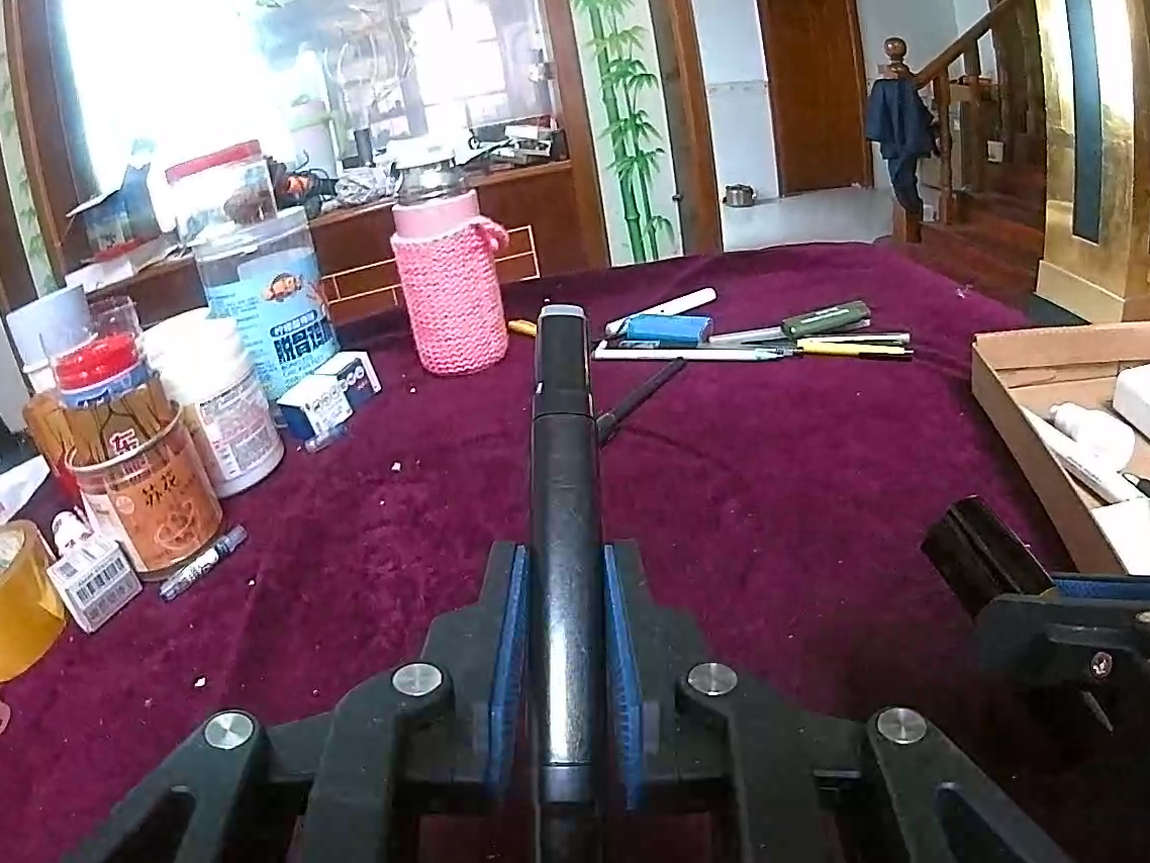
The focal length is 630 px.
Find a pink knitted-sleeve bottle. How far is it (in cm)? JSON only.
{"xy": [447, 289], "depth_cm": 46.8}
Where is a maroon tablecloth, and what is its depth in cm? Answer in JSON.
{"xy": [795, 461], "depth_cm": 32.6}
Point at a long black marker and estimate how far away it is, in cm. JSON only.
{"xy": [560, 461], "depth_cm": 12.9}
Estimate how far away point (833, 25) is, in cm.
405.6
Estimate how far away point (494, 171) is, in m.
1.17
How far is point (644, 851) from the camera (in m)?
0.15
